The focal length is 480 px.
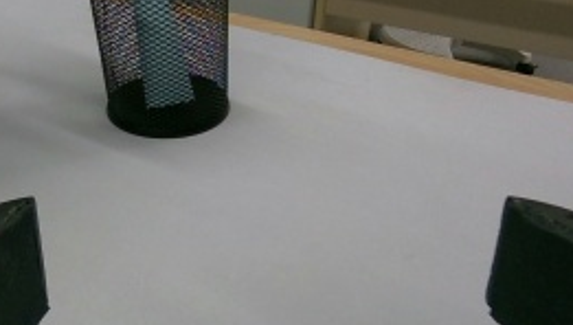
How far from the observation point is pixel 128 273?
0.20 meters

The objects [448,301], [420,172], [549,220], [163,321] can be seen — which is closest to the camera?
[549,220]

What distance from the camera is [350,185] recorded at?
0.27 m

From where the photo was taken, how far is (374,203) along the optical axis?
0.25 metres

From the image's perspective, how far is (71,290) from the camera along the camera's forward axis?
0.606ft

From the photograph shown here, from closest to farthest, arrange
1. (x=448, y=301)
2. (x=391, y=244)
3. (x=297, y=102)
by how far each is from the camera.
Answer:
(x=448, y=301), (x=391, y=244), (x=297, y=102)

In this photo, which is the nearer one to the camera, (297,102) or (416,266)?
(416,266)

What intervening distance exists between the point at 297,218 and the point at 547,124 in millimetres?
204

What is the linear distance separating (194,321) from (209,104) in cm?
15.3

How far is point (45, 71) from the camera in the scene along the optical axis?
0.36 m

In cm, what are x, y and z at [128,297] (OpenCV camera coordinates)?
(-6.4, 5.5, 18.5)

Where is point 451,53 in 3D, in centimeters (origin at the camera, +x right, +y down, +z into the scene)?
(64.1, -42.8, 201.1)

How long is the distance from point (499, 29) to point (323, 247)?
52.18 inches

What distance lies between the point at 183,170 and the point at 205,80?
59 millimetres

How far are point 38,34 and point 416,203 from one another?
0.37m

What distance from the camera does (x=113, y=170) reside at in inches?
10.16

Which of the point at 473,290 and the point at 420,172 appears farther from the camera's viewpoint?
the point at 420,172

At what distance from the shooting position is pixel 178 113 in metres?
0.28

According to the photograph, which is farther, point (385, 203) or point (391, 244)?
point (385, 203)

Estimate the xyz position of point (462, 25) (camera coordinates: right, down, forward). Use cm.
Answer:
(47.5, -37.6, 140.2)

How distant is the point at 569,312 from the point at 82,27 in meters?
0.47

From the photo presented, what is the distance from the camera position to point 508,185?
278mm

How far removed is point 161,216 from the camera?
0.23 meters
